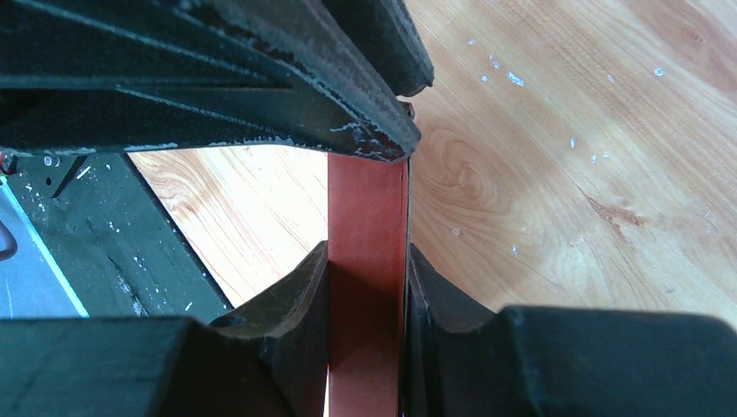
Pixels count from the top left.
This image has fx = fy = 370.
Which is more close to camera, point [116, 113] or point [448, 42]?
Point [116, 113] is in front.
Point [683, 107] or point [365, 384]: which one is nearer the camera?
Going with point [365, 384].
is point [302, 155] behind point [387, 372] depth-wise
True or false?
true
